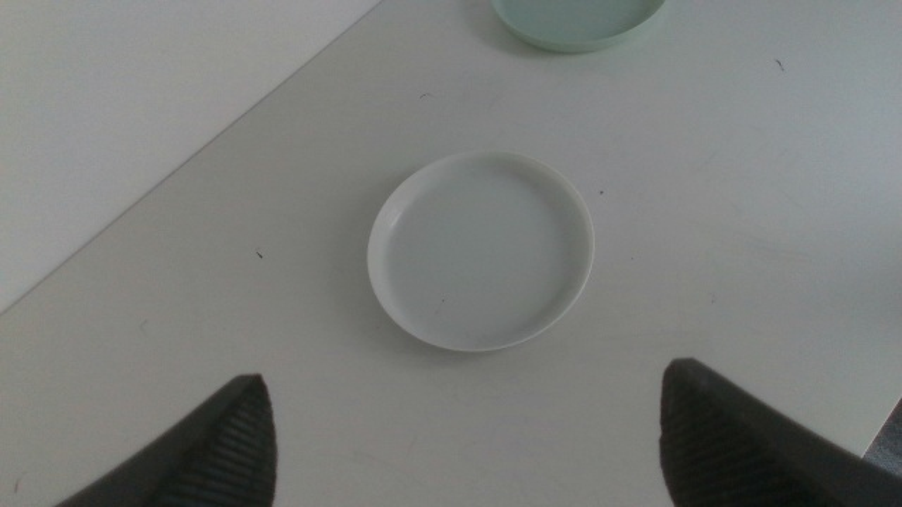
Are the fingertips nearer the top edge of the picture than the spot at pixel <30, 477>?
Yes

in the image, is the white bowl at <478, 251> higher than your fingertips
Yes

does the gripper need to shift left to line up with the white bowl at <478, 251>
No

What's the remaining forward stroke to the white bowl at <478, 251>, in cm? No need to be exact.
~41 cm

